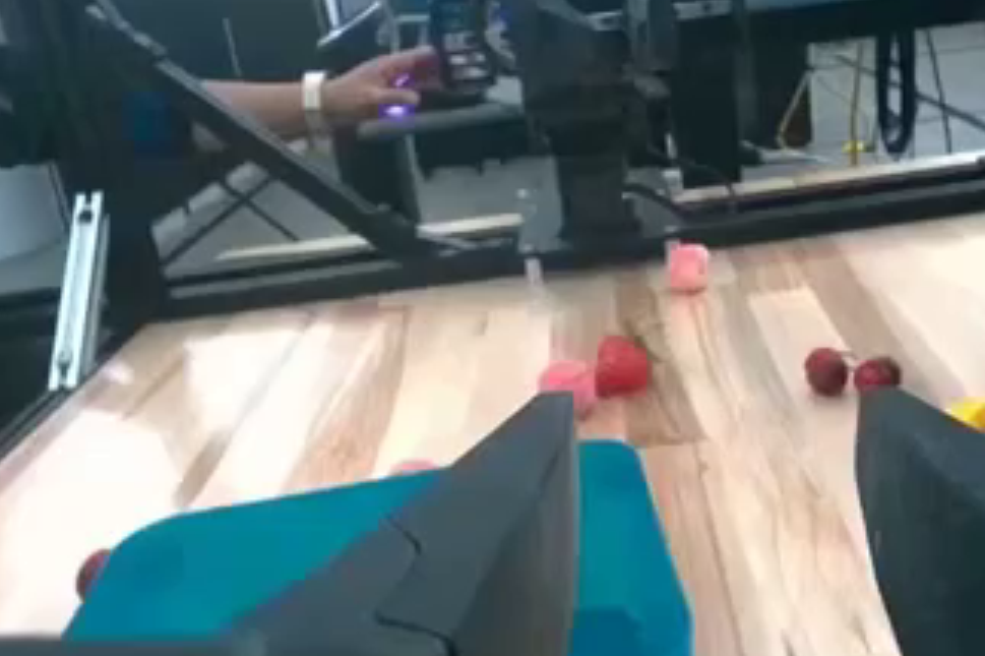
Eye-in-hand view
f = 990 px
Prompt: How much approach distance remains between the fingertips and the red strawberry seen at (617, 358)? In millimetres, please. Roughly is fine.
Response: 398 mm ahead.

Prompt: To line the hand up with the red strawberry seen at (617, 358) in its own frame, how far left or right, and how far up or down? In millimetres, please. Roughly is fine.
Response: Move the gripper 16 mm left and 191 mm down.

